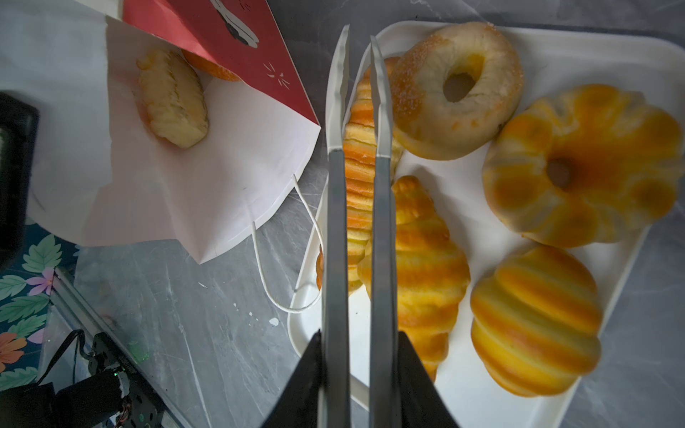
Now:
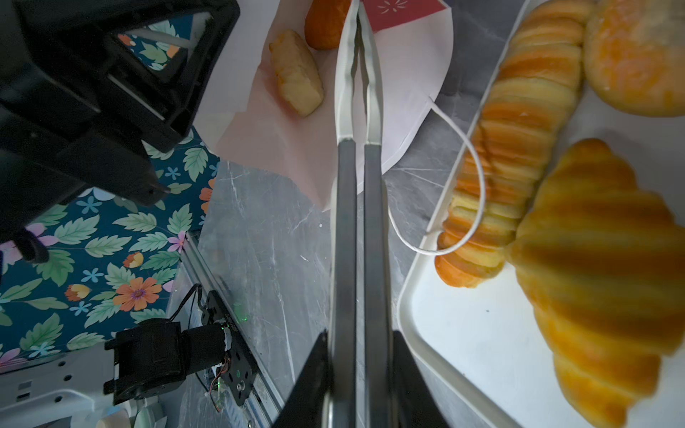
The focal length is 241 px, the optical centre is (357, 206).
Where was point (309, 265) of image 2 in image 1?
[210, 291]
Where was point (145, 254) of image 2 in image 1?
out of view
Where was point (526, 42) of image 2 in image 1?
[363, 95]
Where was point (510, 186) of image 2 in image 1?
[359, 215]
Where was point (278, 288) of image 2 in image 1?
[179, 318]
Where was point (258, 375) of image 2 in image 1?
[165, 412]
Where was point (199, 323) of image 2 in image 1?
[86, 373]
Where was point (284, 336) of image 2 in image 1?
[190, 367]
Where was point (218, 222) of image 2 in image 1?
[98, 251]
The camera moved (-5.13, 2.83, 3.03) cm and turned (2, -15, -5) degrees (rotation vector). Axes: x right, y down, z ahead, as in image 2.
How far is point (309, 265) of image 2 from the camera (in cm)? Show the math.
Match in image 1: (210, 291)
Lens distortion: small
Without the rotation = (210, 291) rotated by (-2, 15, 5) degrees = (279, 281)
Disparity in x = 279 - 309 = -30 px
Pixels from centre = 279 - 357 = -78 px
Depth = (focal length · move right - pixels from centre · move ahead) / disparity = (241 · (-5.13) - (-78) · 3.03) / (-30) = (-1236.33 - (-236.34)) / (-30) = -999.99 / (-30) = 33.3 cm
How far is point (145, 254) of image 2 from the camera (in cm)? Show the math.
Match in image 1: out of view, so can't triangulate
Estimated depth ≈ 58.0 cm
